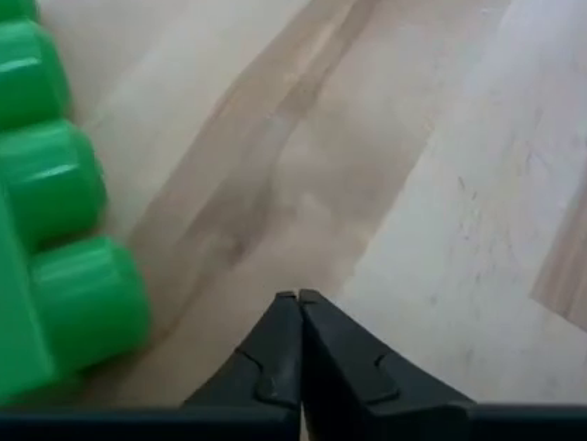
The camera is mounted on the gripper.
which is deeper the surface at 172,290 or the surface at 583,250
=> surface at 583,250
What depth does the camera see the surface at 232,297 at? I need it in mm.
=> 130
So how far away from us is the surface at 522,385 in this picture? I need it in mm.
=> 132
